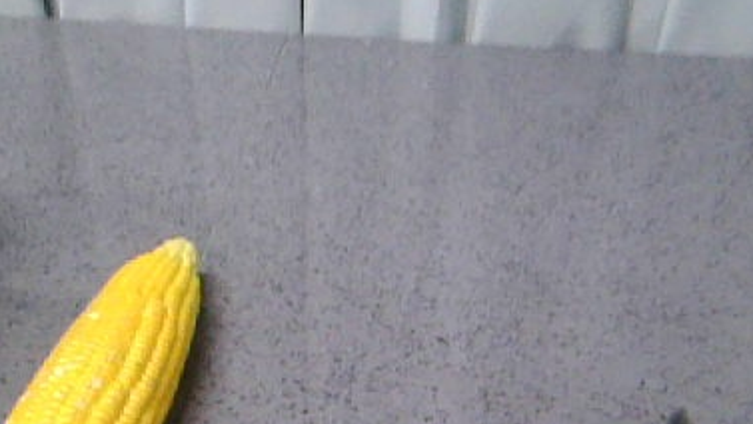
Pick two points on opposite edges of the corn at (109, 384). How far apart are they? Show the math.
Physical size ≈ 4.8 cm
Endpoints: (51, 352), (164, 416)
Size in pixels = √((164 − 51)² + (416 − 352)²) = 130 px
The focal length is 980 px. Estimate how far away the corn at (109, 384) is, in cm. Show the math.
Distance = focal length × physical size / size in pixels = 980 × 4.8 / 130 = 36.2 cm
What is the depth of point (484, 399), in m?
0.419
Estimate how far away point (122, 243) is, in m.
0.508
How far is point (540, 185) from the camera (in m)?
0.568
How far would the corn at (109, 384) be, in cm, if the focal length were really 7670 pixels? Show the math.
Distance = focal length × physical size / size in pixels = 7670 × 4.8 / 130 = 283.2 cm
